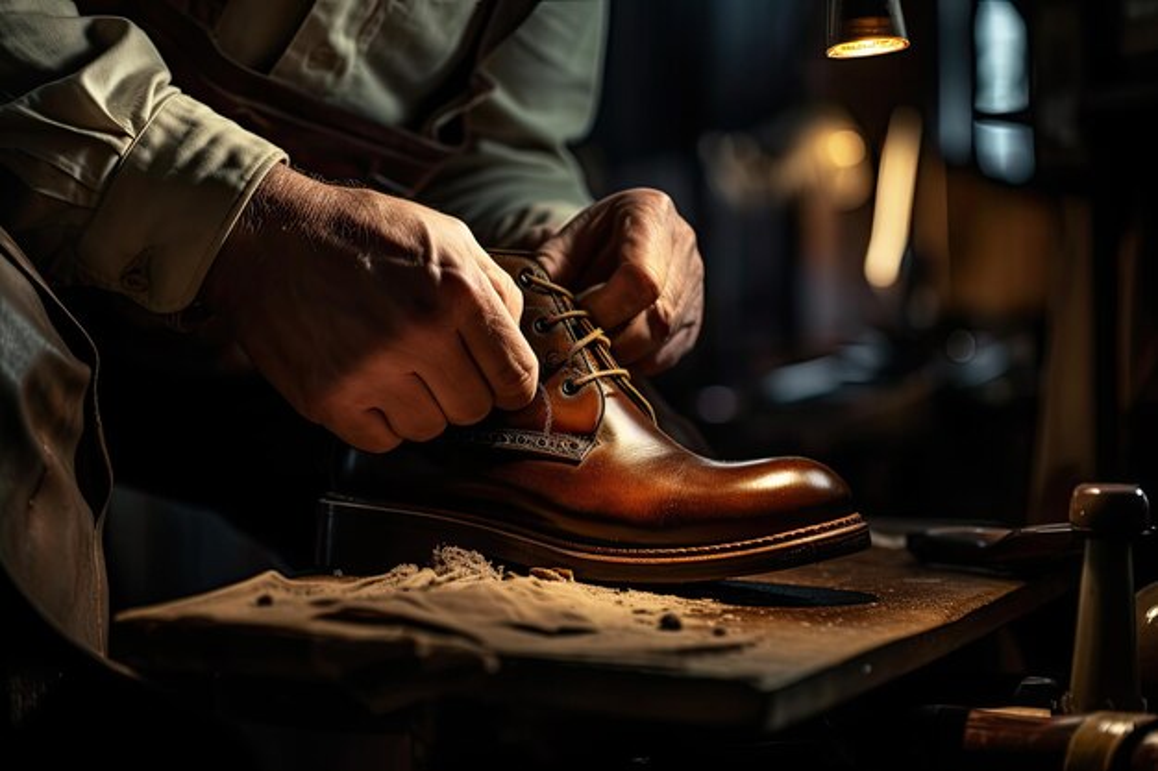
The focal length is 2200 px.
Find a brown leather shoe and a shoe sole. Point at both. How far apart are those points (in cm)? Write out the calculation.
Brown leather shoe: at (581, 481), depth ≈ 119.6 cm
Shoe sole: at (594, 562), depth ≈ 118.1 cm
Gap in the image plane ≈ 4.4 cm
Depth gap = 119.6 − 118.1 = 1.5 cm
Straight-line distance = √(gap in the image plane² + depth gap²) = √(4.4² + 1.5²) = 4.6 cm
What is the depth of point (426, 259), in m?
1.133
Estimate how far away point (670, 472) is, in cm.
119.9
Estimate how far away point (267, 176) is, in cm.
117.2
